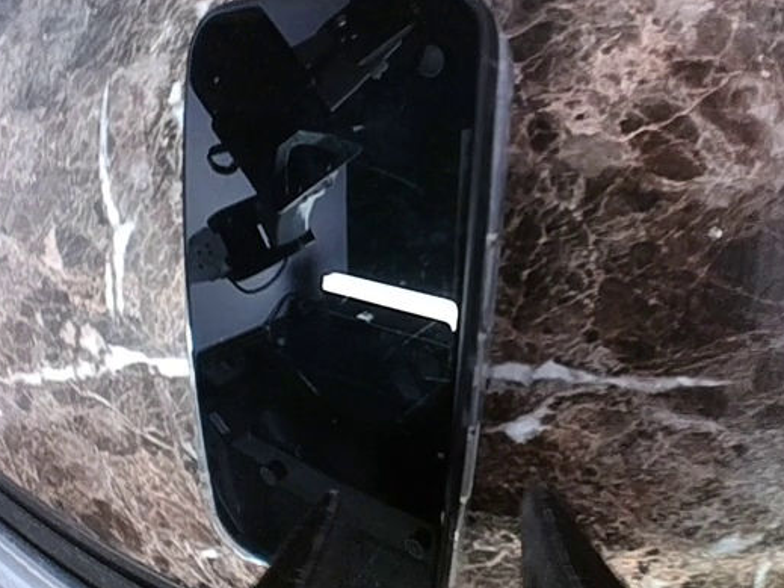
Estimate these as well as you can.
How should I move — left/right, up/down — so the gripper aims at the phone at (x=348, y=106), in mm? 17 millimetres left / 71 millimetres up.
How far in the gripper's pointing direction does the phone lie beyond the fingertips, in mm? 36 millimetres.
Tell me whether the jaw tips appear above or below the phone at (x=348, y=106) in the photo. Below.
